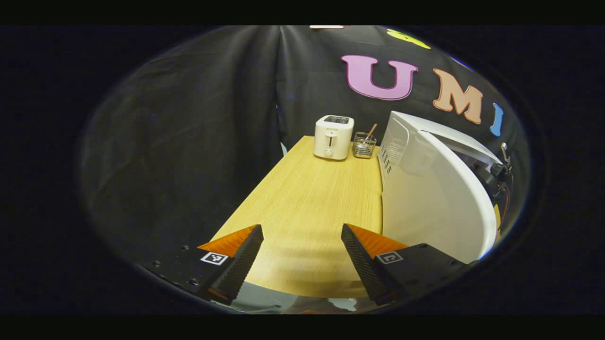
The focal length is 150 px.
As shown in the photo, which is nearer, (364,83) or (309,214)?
(309,214)

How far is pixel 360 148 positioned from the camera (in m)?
0.530

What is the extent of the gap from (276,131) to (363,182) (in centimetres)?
50.1

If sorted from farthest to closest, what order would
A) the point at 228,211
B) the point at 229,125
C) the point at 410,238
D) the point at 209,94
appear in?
the point at 228,211, the point at 229,125, the point at 209,94, the point at 410,238

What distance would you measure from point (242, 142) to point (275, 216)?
1.200ft

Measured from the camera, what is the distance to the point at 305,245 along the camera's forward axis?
9.98 inches

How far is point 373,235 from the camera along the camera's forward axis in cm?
10.9

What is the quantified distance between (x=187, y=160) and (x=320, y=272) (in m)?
0.451

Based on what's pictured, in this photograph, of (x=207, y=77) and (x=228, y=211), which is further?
(x=228, y=211)

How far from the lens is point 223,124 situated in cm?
41.8

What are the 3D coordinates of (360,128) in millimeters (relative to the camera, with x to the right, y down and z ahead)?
(259, -223, 613)

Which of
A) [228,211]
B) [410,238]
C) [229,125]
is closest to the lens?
[410,238]

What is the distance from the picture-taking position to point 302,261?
0.224 meters

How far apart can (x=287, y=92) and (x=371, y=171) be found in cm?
51.7

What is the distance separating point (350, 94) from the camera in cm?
54.3

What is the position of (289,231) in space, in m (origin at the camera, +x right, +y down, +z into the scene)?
(-0.028, 0.134, 0.280)

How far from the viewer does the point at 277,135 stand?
72.9cm

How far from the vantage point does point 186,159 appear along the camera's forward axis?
33.7cm

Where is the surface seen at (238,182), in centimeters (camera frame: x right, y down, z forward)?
(-25.5, 4.3, 55.9)

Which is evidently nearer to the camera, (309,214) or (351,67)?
(309,214)

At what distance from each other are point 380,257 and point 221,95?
54.0 cm

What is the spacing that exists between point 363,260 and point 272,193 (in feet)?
1.029

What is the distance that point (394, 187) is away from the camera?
0.962 feet
